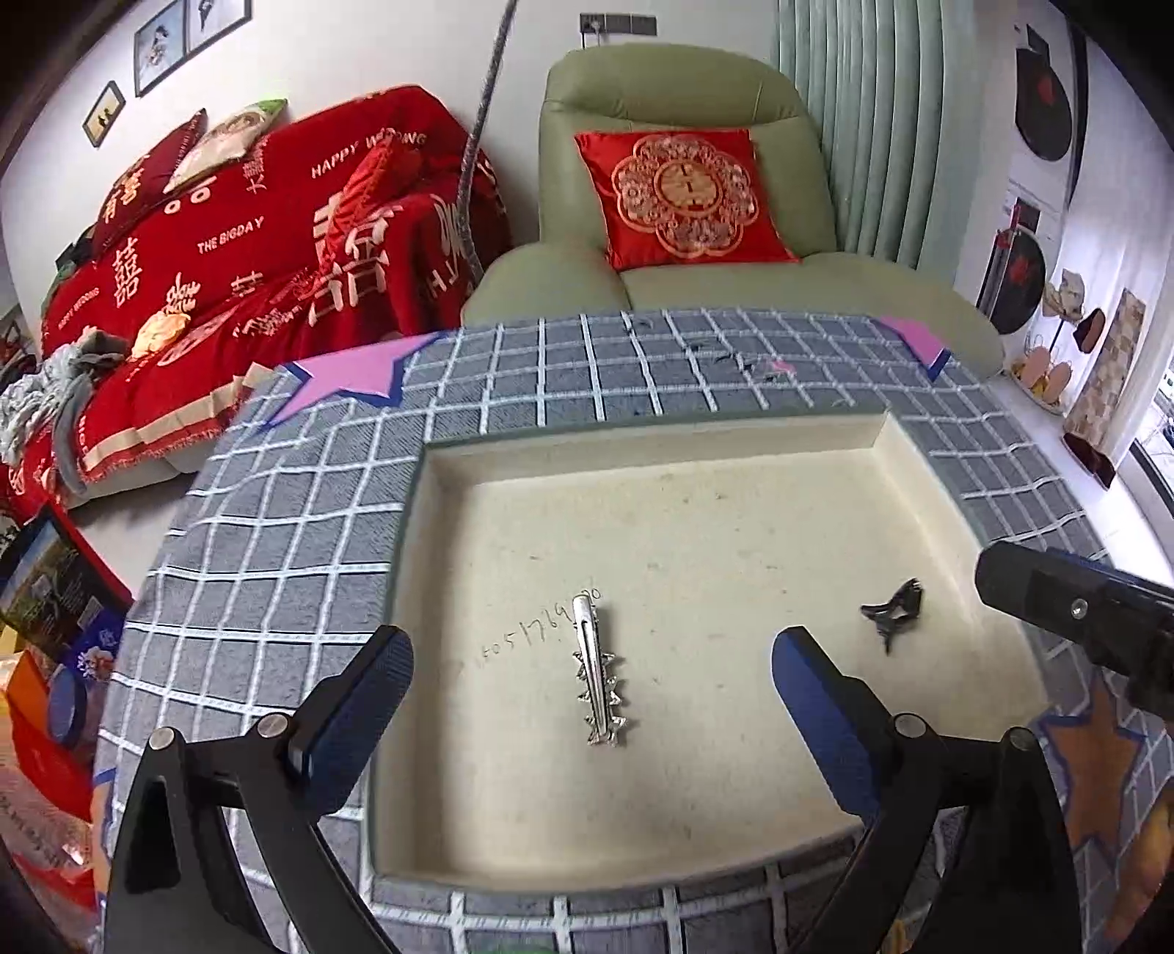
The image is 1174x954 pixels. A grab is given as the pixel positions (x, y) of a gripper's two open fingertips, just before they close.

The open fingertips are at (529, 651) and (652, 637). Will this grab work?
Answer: Yes

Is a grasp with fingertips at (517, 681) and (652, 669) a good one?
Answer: No

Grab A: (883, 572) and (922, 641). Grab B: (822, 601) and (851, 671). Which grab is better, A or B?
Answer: A

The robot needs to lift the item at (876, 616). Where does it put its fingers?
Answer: [[880, 580], [914, 638]]

